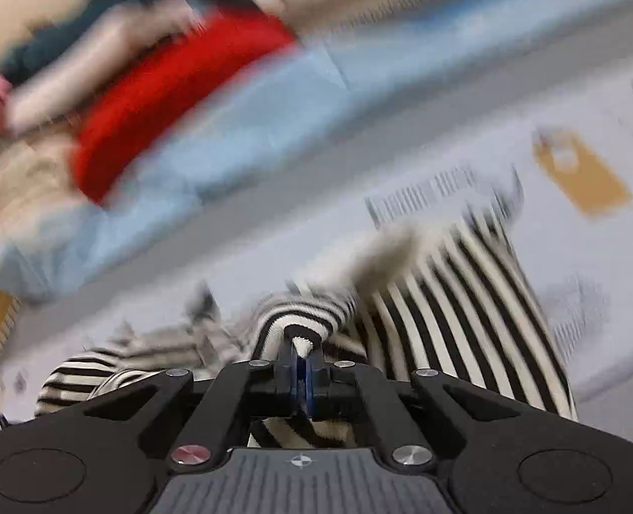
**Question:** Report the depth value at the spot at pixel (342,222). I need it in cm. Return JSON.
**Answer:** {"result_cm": 42.6}

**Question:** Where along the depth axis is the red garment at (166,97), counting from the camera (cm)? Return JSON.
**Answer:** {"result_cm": 62.3}

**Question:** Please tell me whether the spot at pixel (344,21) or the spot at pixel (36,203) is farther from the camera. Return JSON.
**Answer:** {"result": "spot at pixel (344,21)"}

